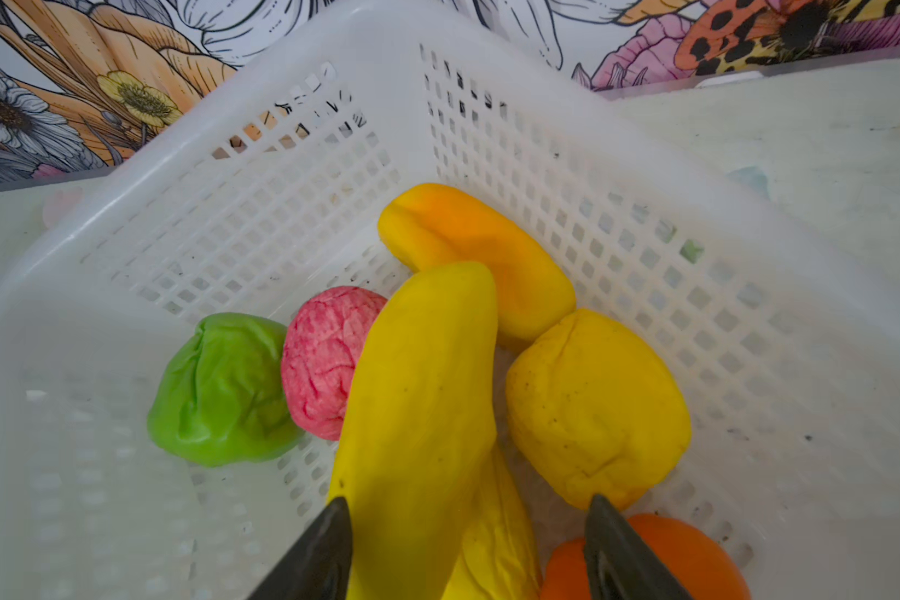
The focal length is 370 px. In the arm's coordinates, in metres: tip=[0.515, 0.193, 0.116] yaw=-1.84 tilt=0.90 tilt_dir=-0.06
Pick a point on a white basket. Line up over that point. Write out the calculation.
White basket: pixel (465, 44)
Where the gripper would land: (501, 501)
Offset right in the image: about 0.001 m
Offset up in the image: about 0.169 m
Image right, in the arm's axes = (cos(yaw), sin(yaw)) = (cos(-1.84), sin(-1.84)) = (-0.266, -0.964)
Image up, in the arm's axes = (-sin(yaw), cos(yaw)) = (0.964, -0.266)
Move = offset right * image right + offset up * image up = 0.001 * (-0.266, -0.964) + 0.169 * (0.964, -0.266) = (0.163, -0.046) m
Target = tip + move = (0.515, 0.193) + (0.163, -0.046) = (0.678, 0.147) m
Length of the move = sqrt(0.163^2 + (-0.046)^2) = 0.169 m
Lined up to begin with (within 0.02 m)? 0.169 >= 0.02, so no
